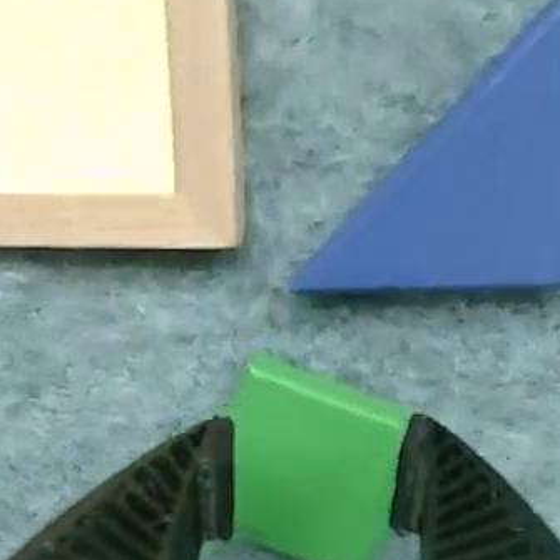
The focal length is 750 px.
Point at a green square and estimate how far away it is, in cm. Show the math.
Pixel: (310, 490)
Endpoints: (278, 552), (338, 382)
Size in the image = √((338 − 278)² + (552 − 382)²) = 180 px
True size ≈ 3.5 cm
Distance from the camera = focal length × true size ÷ size in the image = 750 × 3.5 ÷ 180 = 14.6 cm
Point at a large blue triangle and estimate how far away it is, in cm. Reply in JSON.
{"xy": [475, 174], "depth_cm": 11.7}
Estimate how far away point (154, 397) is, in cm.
14.4
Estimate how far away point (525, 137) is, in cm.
11.5
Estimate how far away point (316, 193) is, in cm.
13.0
